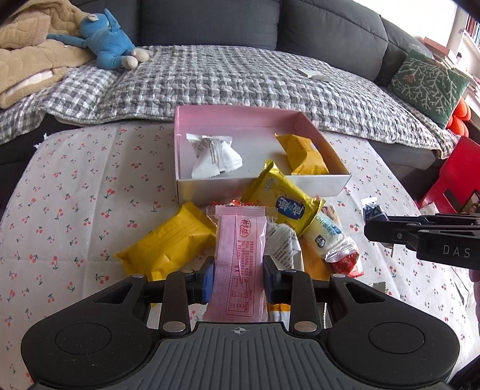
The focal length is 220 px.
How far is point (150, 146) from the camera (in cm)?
35.8
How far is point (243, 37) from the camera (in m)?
0.695
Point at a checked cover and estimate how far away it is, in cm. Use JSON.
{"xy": [225, 81], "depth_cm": 43.2}
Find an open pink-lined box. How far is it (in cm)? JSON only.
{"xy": [215, 189], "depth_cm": 27.2}
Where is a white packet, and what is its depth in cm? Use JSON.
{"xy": [214, 156], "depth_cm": 29.3}
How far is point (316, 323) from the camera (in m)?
0.060
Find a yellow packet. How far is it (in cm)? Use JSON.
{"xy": [304, 154], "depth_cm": 32.1}
